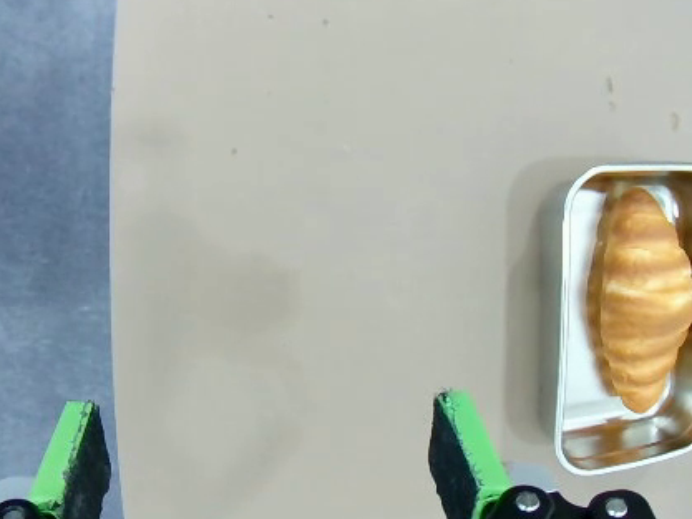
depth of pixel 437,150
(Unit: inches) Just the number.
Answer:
14.2
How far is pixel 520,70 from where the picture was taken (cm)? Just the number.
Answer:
36.0
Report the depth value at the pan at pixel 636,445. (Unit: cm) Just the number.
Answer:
37.0
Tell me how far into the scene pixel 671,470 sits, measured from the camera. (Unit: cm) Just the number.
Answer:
40.6
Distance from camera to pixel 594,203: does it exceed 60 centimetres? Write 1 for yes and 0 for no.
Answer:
0
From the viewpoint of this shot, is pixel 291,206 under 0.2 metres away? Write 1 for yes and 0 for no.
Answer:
0
